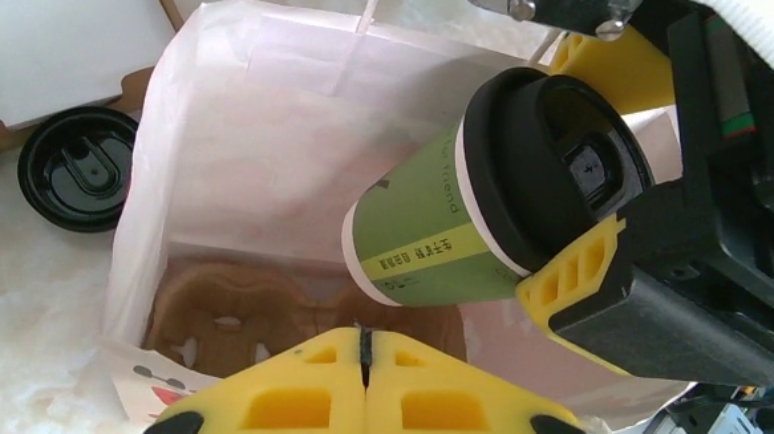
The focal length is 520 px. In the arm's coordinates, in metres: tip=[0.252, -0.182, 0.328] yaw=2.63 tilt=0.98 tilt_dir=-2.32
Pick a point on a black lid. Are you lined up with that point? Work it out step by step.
Black lid: at (75, 162)
Going straight down, the gripper lands at: (215, 415)
Error right in the picture ≈ -0.124 m
Error up in the picture ≈ 0.164 m
Picture right, in the arm's axes = (cos(yaw), sin(yaw)) = (cos(2.63), sin(2.63)) = (-0.872, 0.490)
Picture up, in the arm's axes = (-sin(yaw), cos(yaw)) = (-0.490, -0.872)
Move = error right × picture right + error up × picture up = -0.124 × (-0.872, 0.490) + 0.164 × (-0.490, -0.872) = (0.028, -0.204) m
New position = tip + move = (0.252, -0.182) + (0.028, -0.204) = (0.280, -0.386) m
Length of the move = √(0.028² + (-0.204)²) = 0.206 m
Lined up (within 0.02 m)? 0.206 ≥ 0.02, so no
